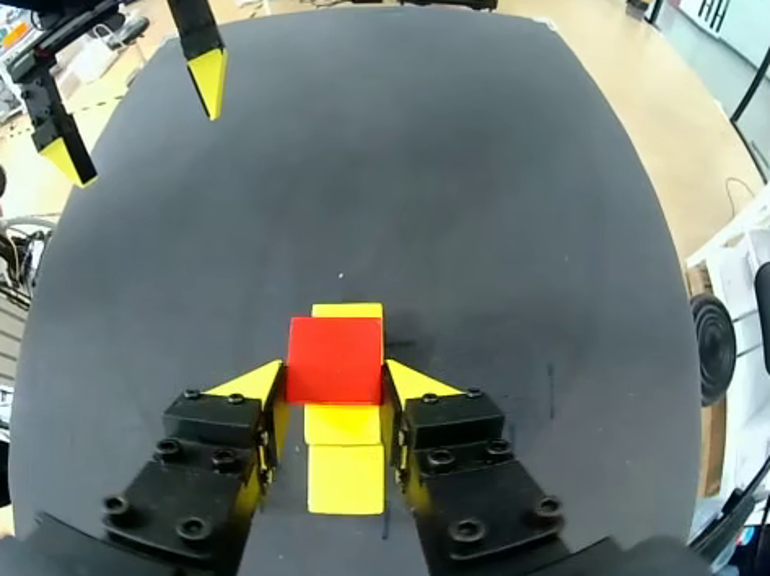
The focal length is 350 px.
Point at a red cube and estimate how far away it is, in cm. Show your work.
Position in the image: (332, 350)
Edges: (288, 361), (381, 361)
Apparent size = 381 − 288 = 93 px
Real size ≈ 3.2 cm
Distance from the camera = focal length × real size ÷ apparent size = 350 × 3.2 ÷ 93 = 12.0 cm
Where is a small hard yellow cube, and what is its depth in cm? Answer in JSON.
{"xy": [344, 472], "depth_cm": 11.2}
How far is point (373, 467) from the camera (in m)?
0.11
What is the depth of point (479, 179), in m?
0.28
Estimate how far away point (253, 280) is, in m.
0.25
